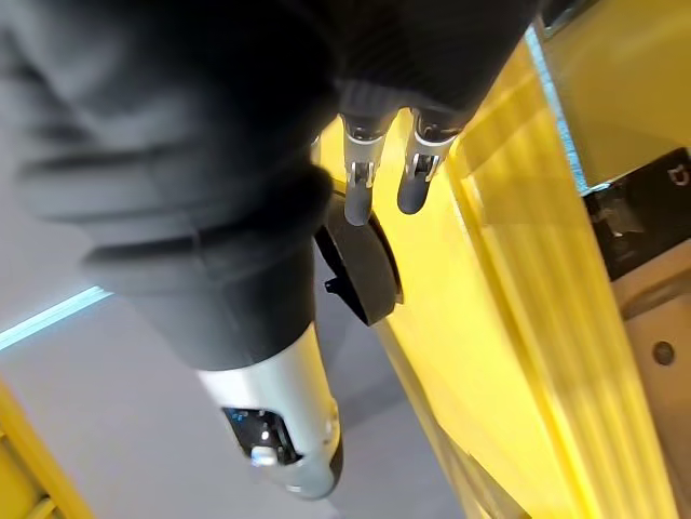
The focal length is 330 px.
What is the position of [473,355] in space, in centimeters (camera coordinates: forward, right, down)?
(22.8, 9.5, 5.9)

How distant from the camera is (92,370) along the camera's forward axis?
842 millimetres

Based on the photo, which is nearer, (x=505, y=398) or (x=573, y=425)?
(x=573, y=425)

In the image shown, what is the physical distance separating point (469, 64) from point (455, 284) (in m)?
0.149

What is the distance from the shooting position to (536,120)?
14.2 centimetres

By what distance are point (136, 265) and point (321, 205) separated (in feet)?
0.124

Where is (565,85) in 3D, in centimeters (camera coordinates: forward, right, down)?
(52.2, 36.6, -29.4)

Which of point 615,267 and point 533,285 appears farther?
point 615,267

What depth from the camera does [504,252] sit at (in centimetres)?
15.4

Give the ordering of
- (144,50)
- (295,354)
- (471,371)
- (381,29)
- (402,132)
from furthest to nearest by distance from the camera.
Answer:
(471,371)
(402,132)
(295,354)
(381,29)
(144,50)

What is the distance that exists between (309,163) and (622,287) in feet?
1.815

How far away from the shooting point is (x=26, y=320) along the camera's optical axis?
0.822 meters

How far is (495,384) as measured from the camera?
0.697 ft

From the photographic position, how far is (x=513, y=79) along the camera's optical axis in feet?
0.457

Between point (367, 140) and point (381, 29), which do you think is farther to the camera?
point (367, 140)

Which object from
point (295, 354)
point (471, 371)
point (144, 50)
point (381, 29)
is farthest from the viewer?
point (471, 371)

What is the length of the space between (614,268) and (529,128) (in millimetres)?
434

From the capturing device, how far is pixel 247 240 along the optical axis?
0.212 feet

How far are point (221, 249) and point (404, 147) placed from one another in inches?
5.51

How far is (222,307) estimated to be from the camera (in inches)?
2.94

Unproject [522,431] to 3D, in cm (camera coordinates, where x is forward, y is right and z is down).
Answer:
(20.4, 11.6, 10.1)

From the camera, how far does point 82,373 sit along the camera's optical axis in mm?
840

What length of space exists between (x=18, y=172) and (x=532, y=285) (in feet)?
0.583
